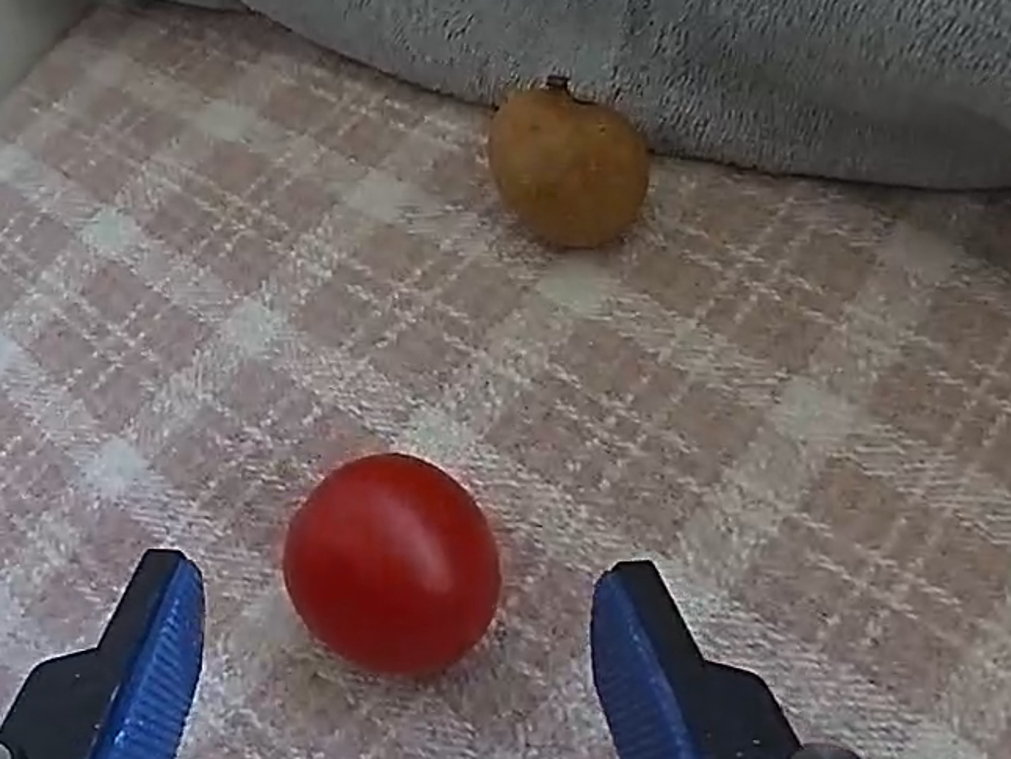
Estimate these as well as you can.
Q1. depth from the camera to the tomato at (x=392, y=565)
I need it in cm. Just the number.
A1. 13.1

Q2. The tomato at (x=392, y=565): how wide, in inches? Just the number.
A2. 1.3

